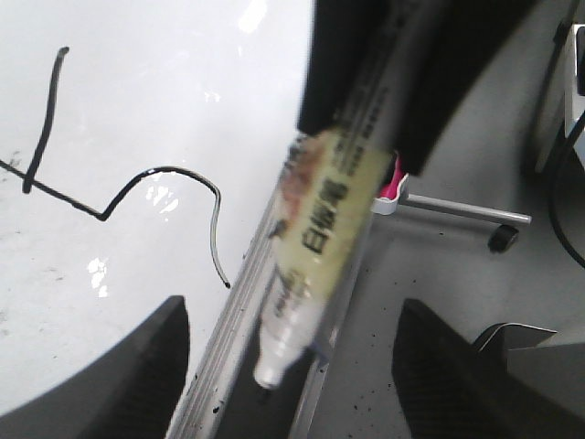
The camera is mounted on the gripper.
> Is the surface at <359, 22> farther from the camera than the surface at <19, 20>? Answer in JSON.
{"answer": false}
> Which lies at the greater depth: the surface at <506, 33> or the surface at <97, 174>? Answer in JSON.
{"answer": "surface at <97, 174>"}
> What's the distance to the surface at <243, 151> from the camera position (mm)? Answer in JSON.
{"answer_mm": 257}
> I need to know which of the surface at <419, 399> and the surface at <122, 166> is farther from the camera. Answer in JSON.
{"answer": "surface at <122, 166>"}
